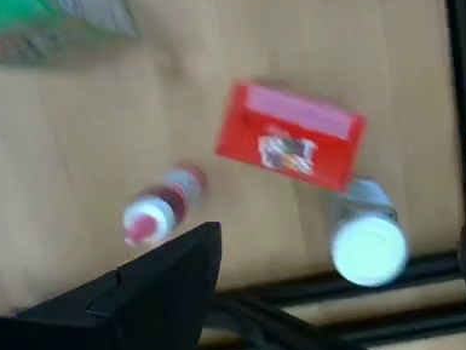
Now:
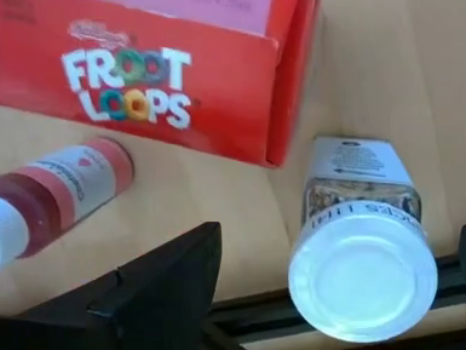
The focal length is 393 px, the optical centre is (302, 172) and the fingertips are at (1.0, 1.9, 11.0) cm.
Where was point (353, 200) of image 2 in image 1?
[367, 211]
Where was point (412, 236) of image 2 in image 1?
[395, 230]
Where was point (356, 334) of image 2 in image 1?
[365, 281]
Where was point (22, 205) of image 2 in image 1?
[172, 205]
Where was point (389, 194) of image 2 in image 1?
[382, 210]
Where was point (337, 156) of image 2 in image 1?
[354, 189]
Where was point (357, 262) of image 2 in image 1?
[369, 242]
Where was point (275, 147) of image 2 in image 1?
[342, 184]
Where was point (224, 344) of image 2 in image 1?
[266, 308]
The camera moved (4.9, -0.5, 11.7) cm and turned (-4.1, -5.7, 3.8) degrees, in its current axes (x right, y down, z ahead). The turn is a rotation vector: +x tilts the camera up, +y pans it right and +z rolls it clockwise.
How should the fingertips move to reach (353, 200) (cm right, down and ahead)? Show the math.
In image 1: (367, 211)
Lens distortion: small
With the camera's turn undone = (367, 211) rotated by (4.1, 5.7, -3.8) degrees = (409, 178)
Parallax in x = 409 − 353 = 56 px
Pixels from centre = 409 − 302 = 107 px
Depth = (focal length × move right − pixels from centre × move ahead) ÷ parallax = (393 × 4.9 − 107 × 11.7) ÷ 56 = (1925.7 − 1251.9) ÷ 56 = 673.8 ÷ 56 = 12.0 cm
Right of the camera = (x − centre x) × depth ÷ focal length = (353 − 302) × 12.0 ÷ 393 = 1.6 cm
Down from the camera = (y − centre y) × depth ÷ focal length = (200 − 172) × 12.0 ÷ 393 = 0.9 cm
Offset = (right, down, depth) − fingertips = (1.6, 0.9, 12.0) − (1.0, 1.9, 11.0) = (0.6, -1.0, 1.0) cm
Between the fingers? maybe
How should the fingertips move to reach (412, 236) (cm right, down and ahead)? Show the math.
In image 1: (395, 230)
Lens distortion: small
With the camera's turn undone = (395, 230) rotated by (4.1, 5.7, -3.8) degrees = (439, 195)
Parallax in y = 195 − 236 = -41 px
Pixels from centre = 195 − 172 = 23 px
Depth = (focal length × move down − pixels from centre × move ahead) ÷ parallax = (393 × (-0.5) − 23 × 11.7) ÷ (-41) = (-196.5 − 269.1) ÷ (-41) = -465.6 ÷ (-41) = 11.4 cm
Right of the camera = (x − centre x) × depth ÷ focal length = (412 − 302) × 11.4 ÷ 393 = 3.2 cm
Down from the camera = (y − centre y) × depth ÷ focal length = (236 − 172) × 11.4 ÷ 393 = 1.9 cm
Offset = (right, down, depth) − fingertips = (3.2, 1.9, 11.4) − (1.0, 1.9, 11.0) = (2.2, 0.0, 0.4) cm
Between the fingers? maybe
